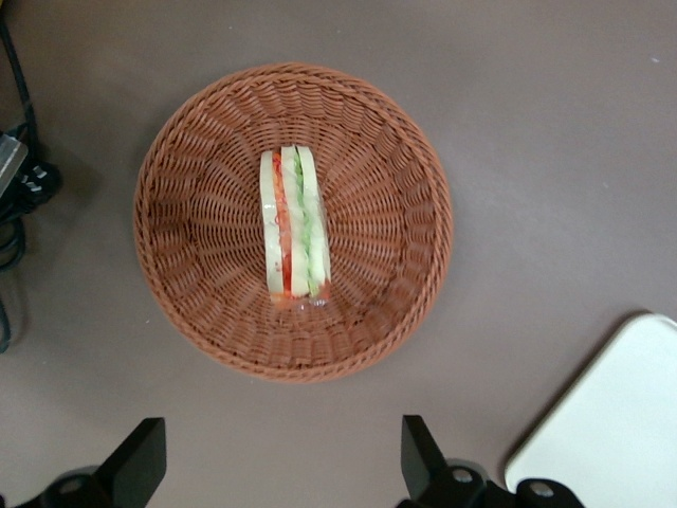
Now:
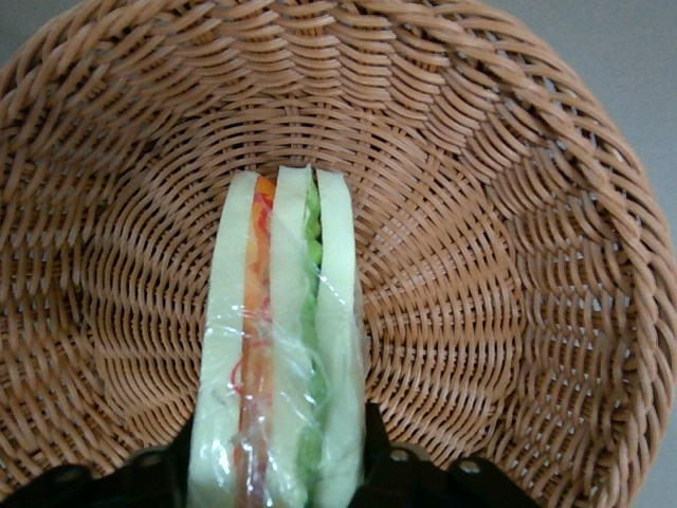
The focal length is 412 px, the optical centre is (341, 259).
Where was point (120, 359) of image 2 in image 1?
[212, 254]
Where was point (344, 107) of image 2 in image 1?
[305, 118]
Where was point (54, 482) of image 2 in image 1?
on the gripper
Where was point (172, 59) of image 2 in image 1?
[231, 108]
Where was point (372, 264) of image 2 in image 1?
[327, 186]
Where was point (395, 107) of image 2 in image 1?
[328, 116]
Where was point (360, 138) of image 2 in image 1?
[314, 131]
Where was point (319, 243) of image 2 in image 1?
[301, 175]
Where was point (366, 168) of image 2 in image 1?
[319, 144]
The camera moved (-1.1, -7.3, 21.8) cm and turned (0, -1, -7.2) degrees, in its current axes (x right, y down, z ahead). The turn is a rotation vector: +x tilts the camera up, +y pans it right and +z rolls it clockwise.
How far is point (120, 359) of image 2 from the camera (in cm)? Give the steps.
Match in image 1: (212, 254)
Lens distortion: small
With the camera's turn undone = (212, 254) rotated by (0, 1, 7.2) degrees = (221, 238)
Disparity in y = 238 − 359 = -121 px
Pixels from centre = 238 − 259 = -21 px
Depth = (focal length × move down − pixels from centre × move ahead) / disparity = (412 × (-7.3) − (-21) × 21.8) / (-121) = (-3007.6 − (-457.8)) / (-121) = -2549.8 / (-121) = 21.1 cm
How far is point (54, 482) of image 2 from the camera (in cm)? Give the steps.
Match in image 1: it moves with the camera, so can't triangulate
Estimated depth ≈ 9.9 cm
